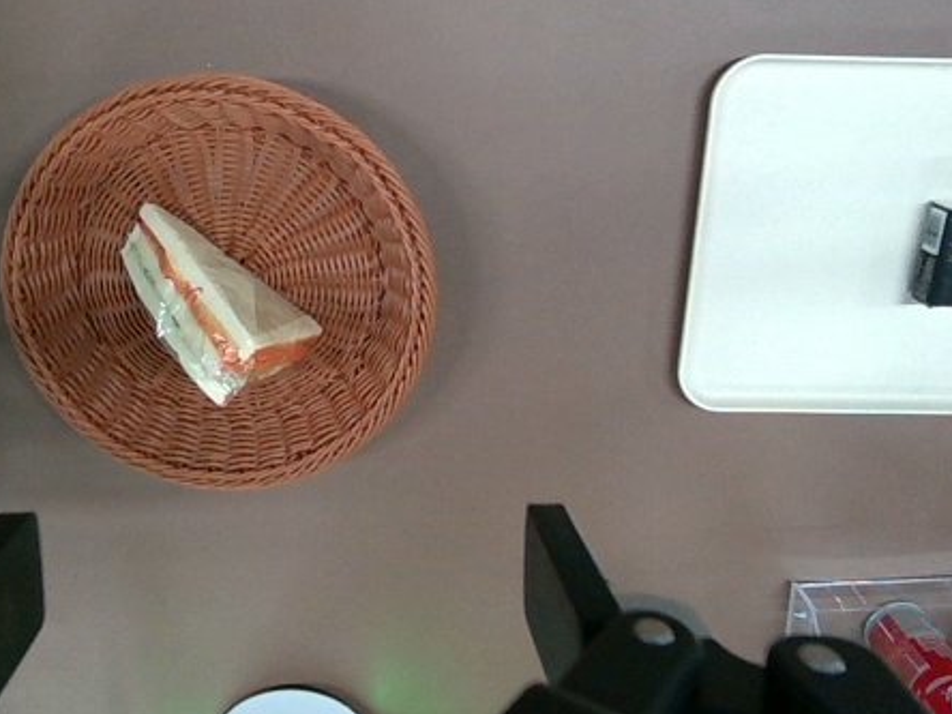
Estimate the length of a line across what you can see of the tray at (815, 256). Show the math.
Real size: about 27.0 cm
Edge pixels: (873, 412), (878, 58)
Size in the image = sqrt((878 - 873)^2 + (412 - 58)^2) = 354 px
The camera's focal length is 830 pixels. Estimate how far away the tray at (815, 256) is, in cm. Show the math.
Distance = focal length * real size / size in the image = 830 * 27.0 / 354 = 63.3 cm
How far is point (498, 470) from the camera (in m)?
0.660
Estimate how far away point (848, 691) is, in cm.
9.2
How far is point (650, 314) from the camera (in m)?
0.624
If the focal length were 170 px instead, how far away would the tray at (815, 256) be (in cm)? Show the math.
Distance = focal length * real size / size in the image = 170 * 27.0 / 354 = 13.0 cm
